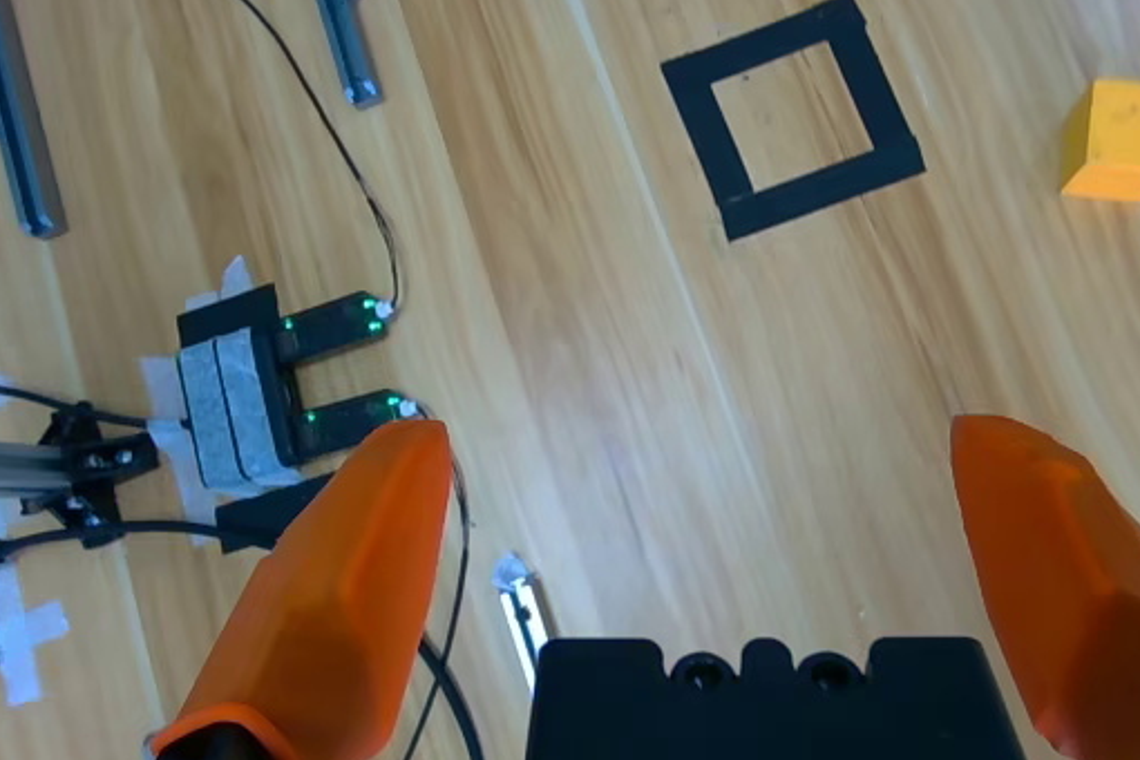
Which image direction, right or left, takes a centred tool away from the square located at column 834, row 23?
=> Left.
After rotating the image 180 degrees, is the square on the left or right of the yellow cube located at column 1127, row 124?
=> Right.
